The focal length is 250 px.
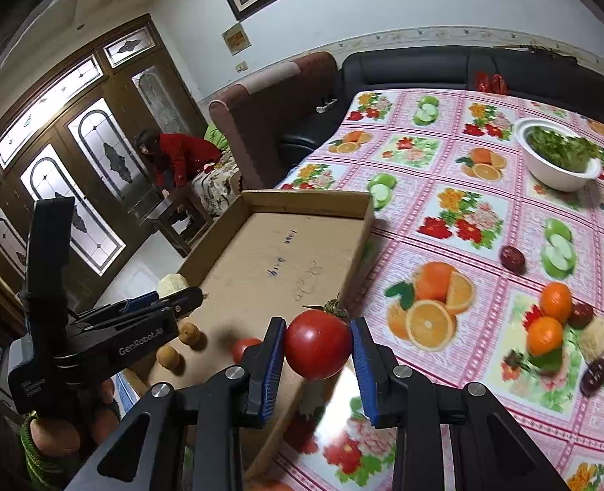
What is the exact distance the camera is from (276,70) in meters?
1.247

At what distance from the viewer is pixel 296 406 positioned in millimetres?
164

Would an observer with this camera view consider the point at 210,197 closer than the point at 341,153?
No

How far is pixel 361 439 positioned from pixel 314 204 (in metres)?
0.269

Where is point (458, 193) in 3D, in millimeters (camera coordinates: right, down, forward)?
(197, -70, 275)

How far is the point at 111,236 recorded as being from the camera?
2.385 meters

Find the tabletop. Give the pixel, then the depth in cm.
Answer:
[453,174], 29.9 cm

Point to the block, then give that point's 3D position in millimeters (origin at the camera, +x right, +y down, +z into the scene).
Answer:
(172, 284), at (-117, 34, 206)

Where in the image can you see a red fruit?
(244, 346)

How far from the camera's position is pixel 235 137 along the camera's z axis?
4.143 feet

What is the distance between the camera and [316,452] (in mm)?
146

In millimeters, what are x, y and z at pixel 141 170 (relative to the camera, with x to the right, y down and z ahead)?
(-1933, -915, 2497)

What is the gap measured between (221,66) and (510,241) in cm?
300.6

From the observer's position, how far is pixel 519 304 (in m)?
0.159

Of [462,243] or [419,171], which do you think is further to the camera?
[419,171]

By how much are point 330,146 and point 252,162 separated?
0.992 m

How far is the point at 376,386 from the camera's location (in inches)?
2.62

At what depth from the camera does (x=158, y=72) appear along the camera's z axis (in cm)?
222.4

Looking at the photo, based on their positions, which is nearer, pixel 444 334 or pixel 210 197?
pixel 444 334

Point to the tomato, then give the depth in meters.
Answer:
(317, 343), 0.099 meters

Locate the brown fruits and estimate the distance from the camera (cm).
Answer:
[189,332], 23.9 cm

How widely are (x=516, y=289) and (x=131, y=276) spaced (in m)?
2.929
